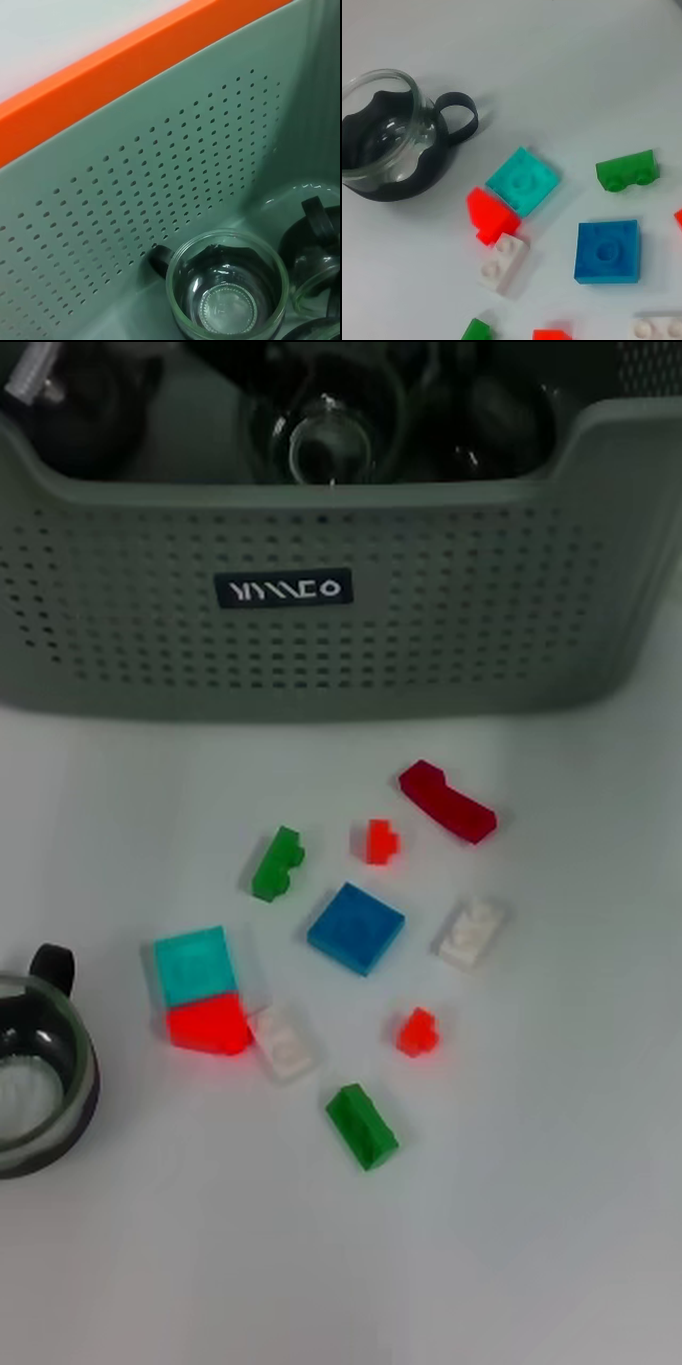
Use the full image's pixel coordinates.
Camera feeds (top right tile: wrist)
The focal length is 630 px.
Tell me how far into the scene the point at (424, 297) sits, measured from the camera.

0.369 m

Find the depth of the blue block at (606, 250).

0.325 m

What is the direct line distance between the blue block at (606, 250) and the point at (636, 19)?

0.161 m

